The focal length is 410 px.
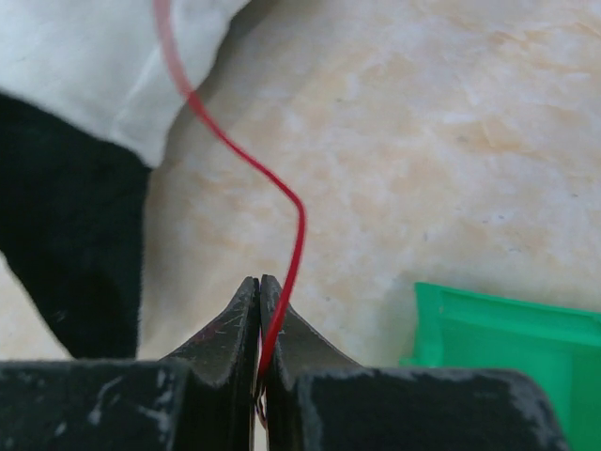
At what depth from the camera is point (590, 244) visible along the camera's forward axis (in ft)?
0.98

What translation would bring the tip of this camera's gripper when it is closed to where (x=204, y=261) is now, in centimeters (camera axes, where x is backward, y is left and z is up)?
(-15.9, 5.9, -0.6)

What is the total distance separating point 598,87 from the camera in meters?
0.33

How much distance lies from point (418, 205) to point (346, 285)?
0.266 feet

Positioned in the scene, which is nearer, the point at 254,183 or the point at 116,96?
the point at 116,96

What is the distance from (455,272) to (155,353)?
22.6 cm

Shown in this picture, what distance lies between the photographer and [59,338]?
226 mm

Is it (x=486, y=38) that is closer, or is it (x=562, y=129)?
(x=562, y=129)

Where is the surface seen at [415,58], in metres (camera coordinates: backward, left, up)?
(-0.341, -0.094, 0.137)

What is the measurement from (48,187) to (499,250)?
0.29 metres

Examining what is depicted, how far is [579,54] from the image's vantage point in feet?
1.10

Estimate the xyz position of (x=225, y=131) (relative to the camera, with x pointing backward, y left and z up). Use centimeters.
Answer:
(-33.4, 6.2, 7.8)

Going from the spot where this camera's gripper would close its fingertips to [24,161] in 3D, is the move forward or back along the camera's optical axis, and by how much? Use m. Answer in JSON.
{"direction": "forward", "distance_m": 0.043}

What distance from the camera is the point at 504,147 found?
31.9cm

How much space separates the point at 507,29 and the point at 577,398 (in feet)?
0.92

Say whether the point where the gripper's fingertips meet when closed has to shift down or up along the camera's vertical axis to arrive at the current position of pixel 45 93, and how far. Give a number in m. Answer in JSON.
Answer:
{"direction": "up", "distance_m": 0.087}

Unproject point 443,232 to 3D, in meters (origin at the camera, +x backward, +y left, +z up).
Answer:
(-0.305, -0.104, -0.005)

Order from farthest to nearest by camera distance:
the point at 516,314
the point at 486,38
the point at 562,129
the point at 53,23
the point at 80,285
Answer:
the point at 486,38
the point at 562,129
the point at 516,314
the point at 80,285
the point at 53,23

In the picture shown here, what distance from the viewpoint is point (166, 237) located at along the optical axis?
313 millimetres

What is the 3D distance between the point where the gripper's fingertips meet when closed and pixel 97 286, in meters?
0.13

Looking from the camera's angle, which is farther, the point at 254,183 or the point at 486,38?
the point at 486,38

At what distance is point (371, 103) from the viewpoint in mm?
333

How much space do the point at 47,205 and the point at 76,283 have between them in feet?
0.15

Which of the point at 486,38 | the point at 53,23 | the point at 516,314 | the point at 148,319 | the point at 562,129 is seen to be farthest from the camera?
the point at 486,38

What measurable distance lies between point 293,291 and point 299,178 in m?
0.09

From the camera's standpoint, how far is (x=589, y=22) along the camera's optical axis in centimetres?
34.2

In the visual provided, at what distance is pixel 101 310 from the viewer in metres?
0.23
